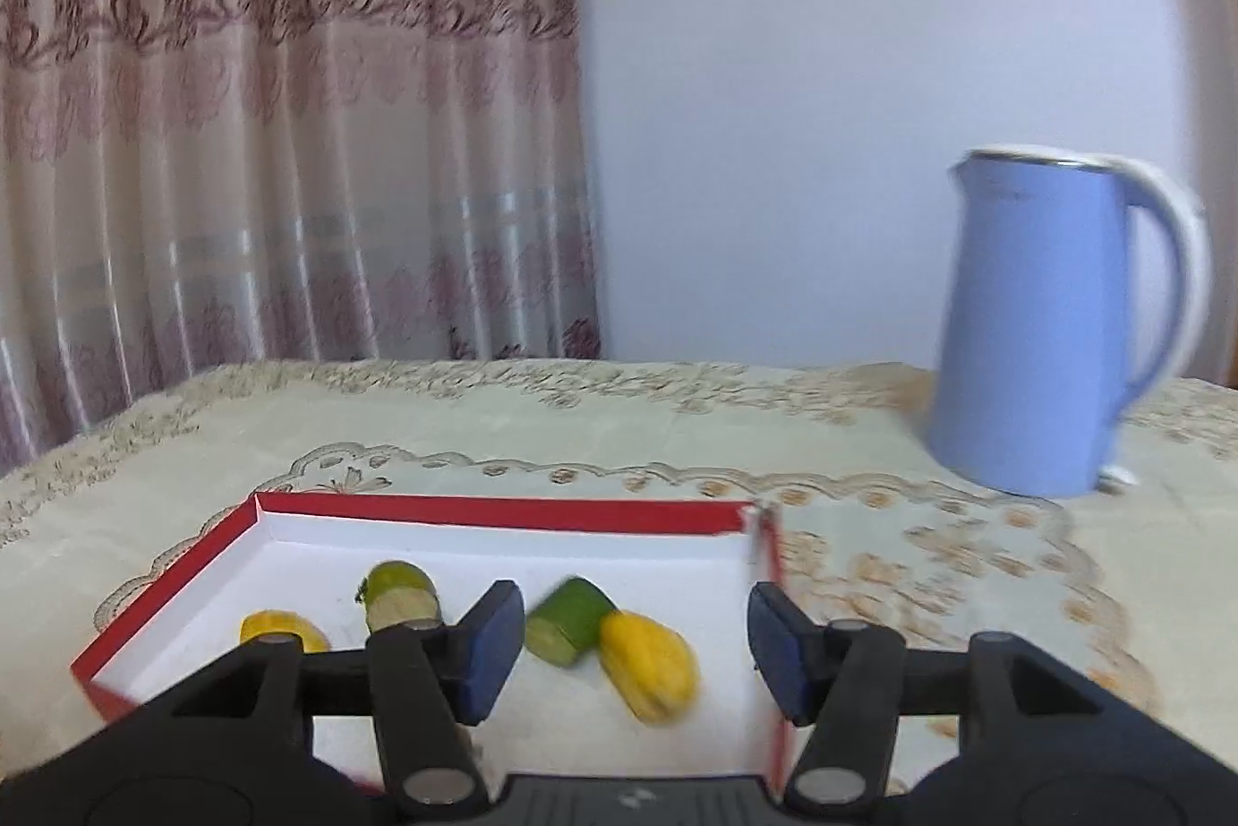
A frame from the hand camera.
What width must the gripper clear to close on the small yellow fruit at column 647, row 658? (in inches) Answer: Somewhere near 1.3 inches.
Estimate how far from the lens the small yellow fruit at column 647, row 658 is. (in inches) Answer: Its depth is about 10.0 inches.
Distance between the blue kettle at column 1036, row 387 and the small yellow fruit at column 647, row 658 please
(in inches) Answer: It's about 12.2 inches.
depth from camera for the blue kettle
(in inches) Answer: 14.9 inches, roughly.
